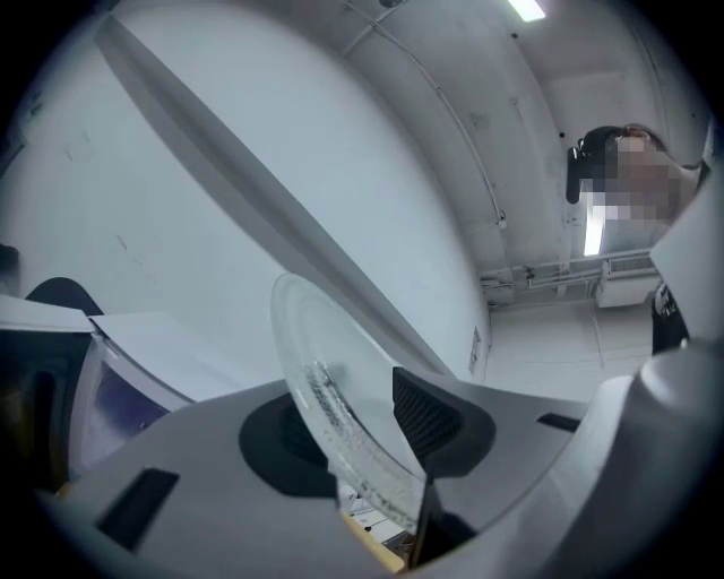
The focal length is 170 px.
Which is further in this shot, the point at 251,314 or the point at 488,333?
the point at 488,333

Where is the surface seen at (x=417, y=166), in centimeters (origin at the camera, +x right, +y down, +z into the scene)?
(46.6, -106.0, 127.7)

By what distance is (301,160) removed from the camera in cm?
55.2

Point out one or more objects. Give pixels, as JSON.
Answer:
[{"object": "plate", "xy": [321, 366]}]

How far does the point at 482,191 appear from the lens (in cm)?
148.7

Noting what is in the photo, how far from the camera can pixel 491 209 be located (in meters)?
1.57

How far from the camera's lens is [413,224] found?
1052 mm

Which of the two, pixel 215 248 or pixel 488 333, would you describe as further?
pixel 488 333

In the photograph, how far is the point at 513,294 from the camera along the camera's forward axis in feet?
7.27

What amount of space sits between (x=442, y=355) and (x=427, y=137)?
2.02 m

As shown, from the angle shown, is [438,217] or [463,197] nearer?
[438,217]

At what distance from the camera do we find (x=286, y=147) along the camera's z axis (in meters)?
0.51

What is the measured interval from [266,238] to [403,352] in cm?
102.7

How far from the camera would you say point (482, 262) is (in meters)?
2.10

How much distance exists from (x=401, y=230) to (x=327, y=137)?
619mm

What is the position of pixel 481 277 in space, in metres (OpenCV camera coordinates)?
(1.752, -0.148, 2.276)

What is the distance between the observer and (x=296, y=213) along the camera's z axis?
58.6 centimetres

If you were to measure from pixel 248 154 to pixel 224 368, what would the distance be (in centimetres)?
74.5
